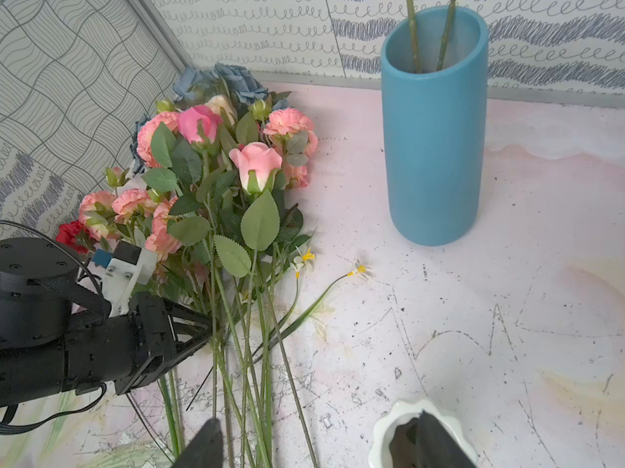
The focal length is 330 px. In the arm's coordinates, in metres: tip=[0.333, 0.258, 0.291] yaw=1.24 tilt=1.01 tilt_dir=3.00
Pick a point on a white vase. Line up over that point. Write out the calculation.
White vase: at (378, 447)
Going straight down, the gripper lands at: (369, 441)
Error right in the image ~ 0.005 m
Error up in the image ~ -0.002 m
Image right, in the arm's axes = (cos(yaw), sin(yaw)) = (cos(1.24), sin(1.24)) = (0.325, 0.946)
Image up, in the arm's axes = (-sin(yaw), cos(yaw)) = (-0.946, 0.325)
Move = error right * image right + error up * image up = 0.005 * (0.325, 0.946) + (-0.002) * (-0.946, 0.325) = (0.004, 0.004) m
New position = tip + move = (0.333, 0.258) + (0.004, 0.004) = (0.337, 0.262) m
Distance to move = sqrt(0.004**2 + 0.004**2) = 0.006 m
Lined up before the move (within 0.02 m)? 0.006 < 0.02, so yes
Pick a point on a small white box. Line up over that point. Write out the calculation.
Small white box: at (126, 269)
Going straight down, the gripper lands at: (369, 441)
Error right in the image ~ -0.263 m
Error up in the image ~ 0.153 m
Image right, in the arm's axes = (cos(yaw), sin(yaw)) = (cos(1.24), sin(1.24)) = (0.325, 0.946)
Image up, in the arm's axes = (-sin(yaw), cos(yaw)) = (-0.946, 0.325)
Move = error right * image right + error up * image up = -0.263 * (0.325, 0.946) + 0.153 * (-0.946, 0.325) = (-0.230, -0.199) m
New position = tip + move = (0.333, 0.258) + (-0.230, -0.199) = (0.103, 0.059) m
Distance to move = sqrt((-0.230)**2 + (-0.199)**2) = 0.304 m
Lined up before the move (within 0.02 m)? 0.304 >= 0.02, so no
